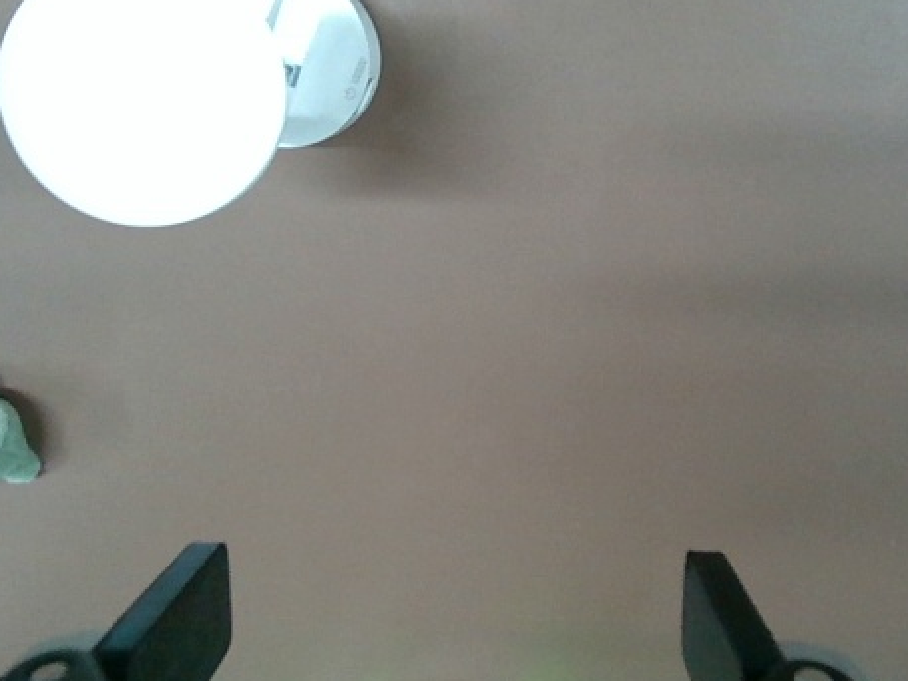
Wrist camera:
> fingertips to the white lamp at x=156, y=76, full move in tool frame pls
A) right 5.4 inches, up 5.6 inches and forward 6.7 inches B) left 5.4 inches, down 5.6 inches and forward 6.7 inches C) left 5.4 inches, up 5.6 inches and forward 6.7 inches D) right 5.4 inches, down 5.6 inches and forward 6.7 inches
C
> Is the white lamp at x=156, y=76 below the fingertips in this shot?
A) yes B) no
B
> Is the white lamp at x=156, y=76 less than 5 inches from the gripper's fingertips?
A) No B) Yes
A
